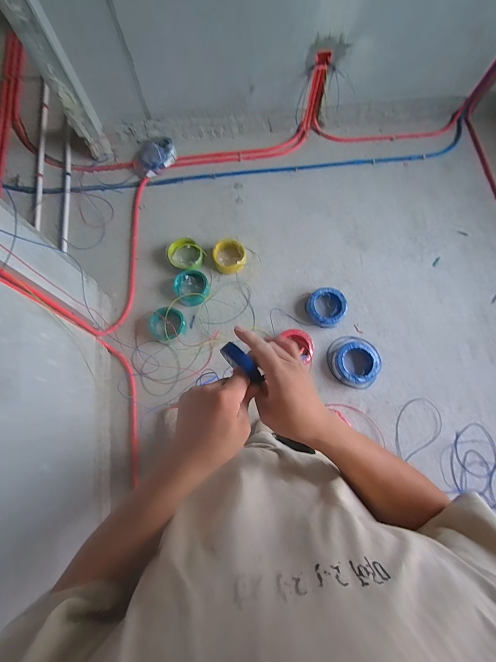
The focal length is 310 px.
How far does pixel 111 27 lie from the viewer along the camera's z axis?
4.552 feet

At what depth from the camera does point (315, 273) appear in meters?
1.703

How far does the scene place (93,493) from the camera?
1248mm

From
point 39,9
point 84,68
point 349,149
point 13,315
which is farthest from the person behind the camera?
point 349,149

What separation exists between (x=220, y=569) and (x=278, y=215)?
175.0 centimetres

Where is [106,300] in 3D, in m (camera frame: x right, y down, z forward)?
(-0.718, -0.158, 1.594)

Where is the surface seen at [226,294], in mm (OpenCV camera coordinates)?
(-112, -195, 1649)

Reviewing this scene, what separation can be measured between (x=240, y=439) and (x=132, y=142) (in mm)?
2104

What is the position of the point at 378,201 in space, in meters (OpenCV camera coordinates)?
(0.772, -0.765, 1.826)

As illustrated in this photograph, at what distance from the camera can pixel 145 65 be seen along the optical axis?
1541 mm

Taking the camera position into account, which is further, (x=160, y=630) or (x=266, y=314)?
(x=266, y=314)

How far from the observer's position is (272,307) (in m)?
1.630

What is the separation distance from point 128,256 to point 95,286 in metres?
0.330

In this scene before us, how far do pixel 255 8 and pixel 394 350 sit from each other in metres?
1.697

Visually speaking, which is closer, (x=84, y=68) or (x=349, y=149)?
(x=84, y=68)

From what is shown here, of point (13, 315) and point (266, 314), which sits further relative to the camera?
point (266, 314)

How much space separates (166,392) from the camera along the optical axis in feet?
4.981

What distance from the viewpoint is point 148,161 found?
71.39 inches

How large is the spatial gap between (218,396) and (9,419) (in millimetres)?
837

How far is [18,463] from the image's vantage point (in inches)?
34.93

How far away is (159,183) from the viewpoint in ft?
5.923

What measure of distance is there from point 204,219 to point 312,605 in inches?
70.70

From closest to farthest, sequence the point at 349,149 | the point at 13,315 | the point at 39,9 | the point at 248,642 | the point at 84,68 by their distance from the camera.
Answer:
the point at 248,642 < the point at 13,315 < the point at 39,9 < the point at 84,68 < the point at 349,149
